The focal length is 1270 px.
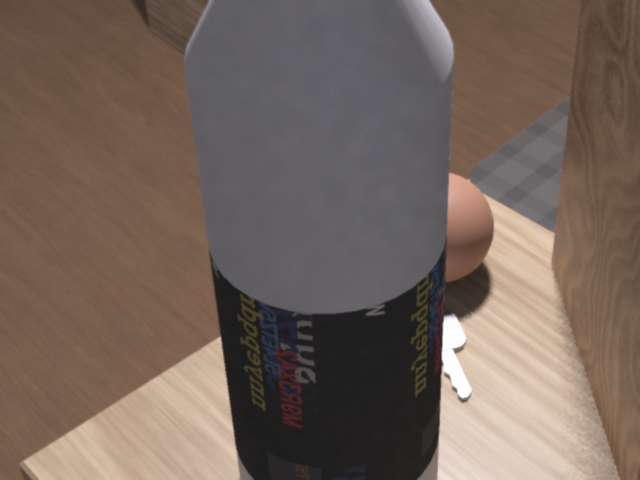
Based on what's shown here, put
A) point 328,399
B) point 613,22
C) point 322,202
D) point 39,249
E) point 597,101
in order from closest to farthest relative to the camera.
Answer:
1. point 322,202
2. point 328,399
3. point 613,22
4. point 597,101
5. point 39,249

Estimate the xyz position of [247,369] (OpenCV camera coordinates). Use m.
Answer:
(-0.027, 0.048, 0.473)

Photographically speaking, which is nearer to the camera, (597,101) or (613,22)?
(613,22)

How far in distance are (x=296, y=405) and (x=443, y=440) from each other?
137 millimetres

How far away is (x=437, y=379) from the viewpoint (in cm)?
50.1

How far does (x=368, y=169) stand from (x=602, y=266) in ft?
0.676

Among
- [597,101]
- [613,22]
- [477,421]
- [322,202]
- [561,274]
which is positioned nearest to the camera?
[322,202]

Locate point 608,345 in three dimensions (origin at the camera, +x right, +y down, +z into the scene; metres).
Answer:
(0.129, 0.047, 0.566)

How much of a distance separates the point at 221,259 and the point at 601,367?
0.723 feet

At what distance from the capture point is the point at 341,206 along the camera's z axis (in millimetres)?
402

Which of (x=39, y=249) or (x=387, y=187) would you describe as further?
(x=39, y=249)

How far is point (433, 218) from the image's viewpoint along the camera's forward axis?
1.418 ft

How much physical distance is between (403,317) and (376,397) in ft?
0.125

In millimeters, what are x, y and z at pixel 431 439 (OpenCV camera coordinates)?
(46, 82, 518)

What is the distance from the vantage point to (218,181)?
415mm

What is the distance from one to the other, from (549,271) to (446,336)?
7.4cm

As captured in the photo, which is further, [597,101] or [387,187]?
[597,101]

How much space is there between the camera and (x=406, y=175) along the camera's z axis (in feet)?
1.328

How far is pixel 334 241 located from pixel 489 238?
0.241 metres

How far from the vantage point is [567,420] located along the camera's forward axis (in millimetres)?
592

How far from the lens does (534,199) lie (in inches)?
27.85

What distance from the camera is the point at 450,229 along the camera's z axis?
0.624m

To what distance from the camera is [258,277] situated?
432 mm
